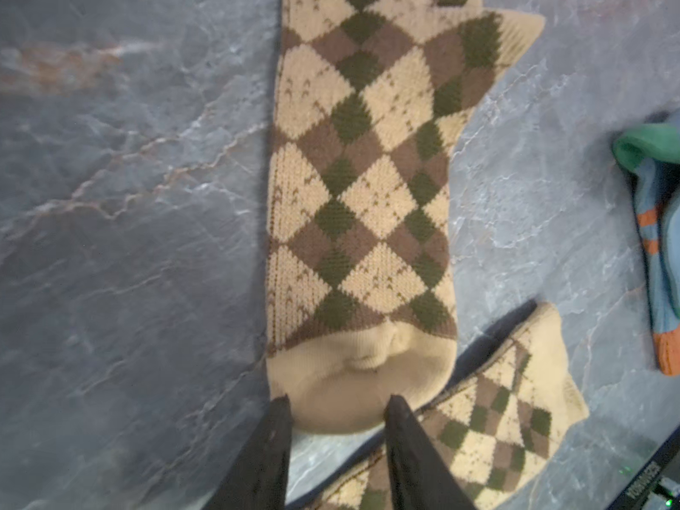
Please determine how far apart point (172,231) and point (573,368) are. Measure in cm. Spell it out. Answer: Twenty-three centimetres
Please determine how far apart point (536,106) and point (363,424) are. Measure in cm. Spell it out. Answer: Sixteen centimetres
Please determine how far apart point (459,492) and point (585,441) are. Measure in cm. Spell it out. Answer: Twenty centimetres
which one is more distant point (76,377) or point (536,106) Answer: Point (536,106)
